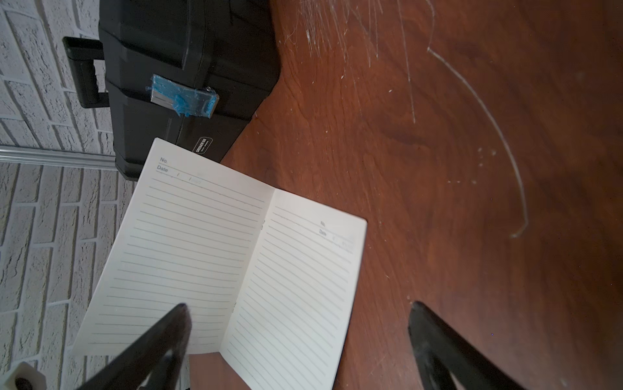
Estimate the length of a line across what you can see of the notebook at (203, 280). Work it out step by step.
True size ~ 23.6 cm
Edges: (113, 245), (345, 336)
Apparent size = sqrt((345 - 113)**2 + (336 - 245)**2) = 249 px
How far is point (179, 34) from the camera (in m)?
0.22
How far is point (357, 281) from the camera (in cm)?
17.8
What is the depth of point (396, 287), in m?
0.15
